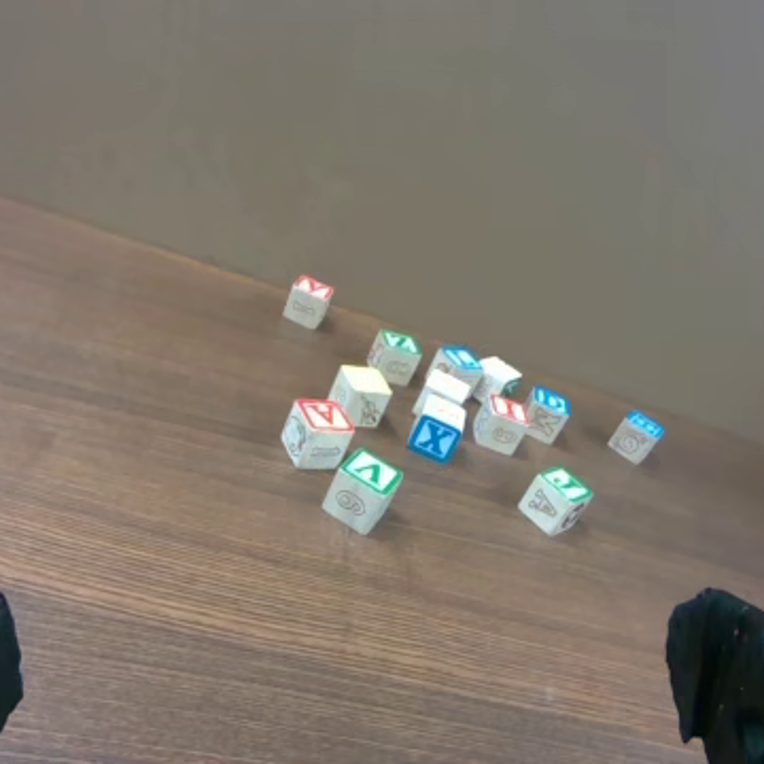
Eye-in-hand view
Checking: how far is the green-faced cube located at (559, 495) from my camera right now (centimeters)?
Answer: about 44.0 cm
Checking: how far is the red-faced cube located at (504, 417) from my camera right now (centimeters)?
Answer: about 50.0 cm
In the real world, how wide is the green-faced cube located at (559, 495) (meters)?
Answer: about 0.037 m
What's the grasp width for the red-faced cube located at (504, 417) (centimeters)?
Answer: about 3.8 cm
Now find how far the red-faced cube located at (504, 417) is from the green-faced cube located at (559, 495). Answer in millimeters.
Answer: about 80 mm
